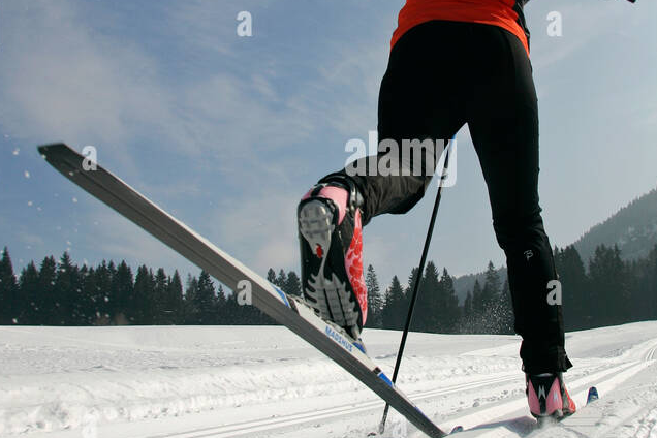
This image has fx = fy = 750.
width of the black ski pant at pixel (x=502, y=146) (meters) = 0.48
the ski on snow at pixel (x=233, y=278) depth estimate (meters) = 1.43
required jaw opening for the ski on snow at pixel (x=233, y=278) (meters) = 0.05
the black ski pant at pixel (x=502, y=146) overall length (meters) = 0.96
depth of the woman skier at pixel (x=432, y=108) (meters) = 1.90
